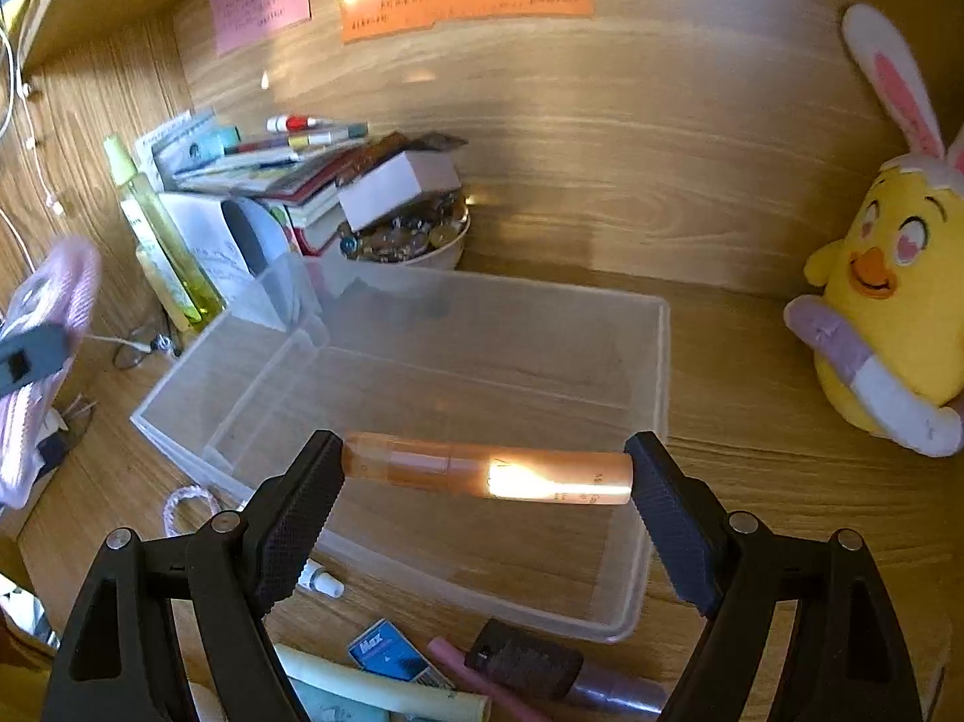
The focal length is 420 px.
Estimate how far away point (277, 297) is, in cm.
27.1
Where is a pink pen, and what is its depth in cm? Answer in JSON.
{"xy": [443, 649], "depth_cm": 14.3}
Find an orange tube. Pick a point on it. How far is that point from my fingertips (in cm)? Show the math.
Where the fingertips would meet: pixel (484, 448), depth ~ 12.9 cm
Orange tube: pixel (461, 468), depth ~ 10.7 cm
Ahead = object depth - fingertip depth = 10.7 - 12.9 = -2.2 cm
Right of the fingertips ~ -0.6 cm
Down from the fingertips ~ -0.1 cm
Total distance = sqrt(ahead**2 + right**2 + down**2) = sqrt((-2.2)**2 + (-0.6)**2 + (-0.1)**2) = 2.3 cm
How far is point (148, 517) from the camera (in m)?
0.20
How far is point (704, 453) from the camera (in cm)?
20.7
